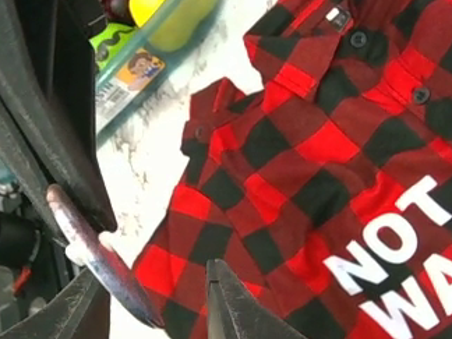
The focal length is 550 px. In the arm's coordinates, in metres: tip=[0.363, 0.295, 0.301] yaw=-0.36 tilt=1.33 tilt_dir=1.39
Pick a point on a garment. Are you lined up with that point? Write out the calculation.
Garment: pixel (415, 193)
Going straight down, the gripper lands at: (158, 272)
Error right in the image: about 0.013 m
Error up in the image: about 0.111 m
Image right, in the arm's axes = (cos(yaw), sin(yaw)) = (cos(-0.36), sin(-0.36)) = (0.936, -0.352)
Image up, in the arm's axes = (-sin(yaw), cos(yaw)) = (0.352, 0.936)
Move = error right * image right + error up * image up = 0.013 * (0.936, -0.352) + 0.111 * (0.352, 0.936) = (0.051, 0.099) m
New position = tip + move = (0.363, 0.295) + (0.051, 0.099) = (0.414, 0.394) m
Distance to move = sqrt(0.051^2 + 0.099^2) = 0.111 m
Lined up (within 0.02 m)? 0.111 >= 0.02, so no
